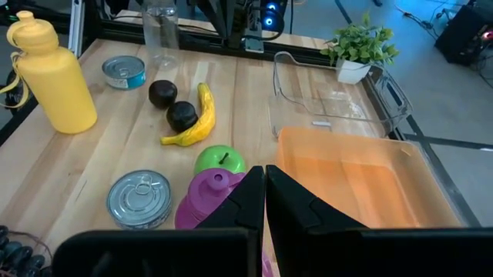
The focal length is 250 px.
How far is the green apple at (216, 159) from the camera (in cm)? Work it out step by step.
Actual span: about 6.8 cm
Endpoints: (196, 160), (242, 158)
Span in pixels = sqrt((242 - 196)^2 + (160 - 158)^2) = 46 px
Depth = focal length * actual span / span in pixels = 250 * 6.8 / 46 = 37.0 cm
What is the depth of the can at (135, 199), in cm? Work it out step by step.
Actual span: about 8.4 cm
Endpoints: (106, 202), (171, 197)
Span in pixels = sqrt((171 - 106)^2 + (202 - 197)^2) = 65 px
Depth = focal length * actual span / span in pixels = 250 * 8.4 / 65 = 32.3 cm
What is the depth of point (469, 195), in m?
1.60
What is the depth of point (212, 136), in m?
0.48
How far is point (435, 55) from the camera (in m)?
2.95
